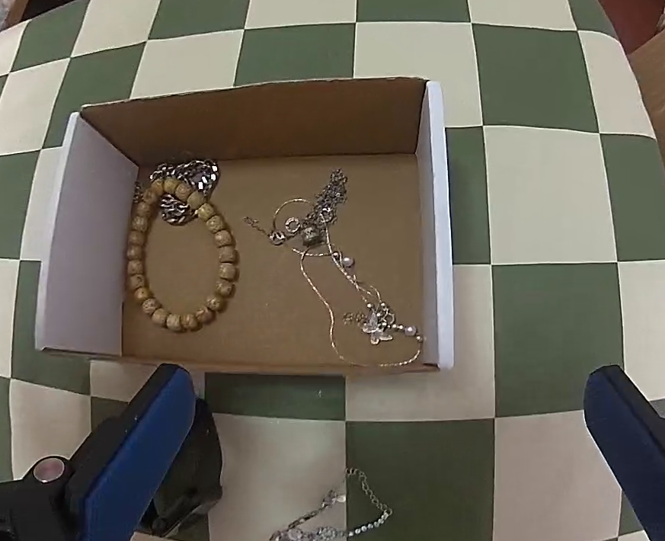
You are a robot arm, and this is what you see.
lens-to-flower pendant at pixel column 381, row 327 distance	8.9 inches
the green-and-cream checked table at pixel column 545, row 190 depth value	9.1 inches
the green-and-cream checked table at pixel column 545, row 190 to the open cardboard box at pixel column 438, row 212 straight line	4.0 inches
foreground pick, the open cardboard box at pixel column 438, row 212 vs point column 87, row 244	the open cardboard box at pixel column 438, row 212
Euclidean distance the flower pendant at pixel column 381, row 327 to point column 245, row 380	2.9 inches
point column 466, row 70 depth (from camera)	9.8 inches
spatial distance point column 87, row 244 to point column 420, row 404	7.1 inches
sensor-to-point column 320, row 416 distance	8.8 inches
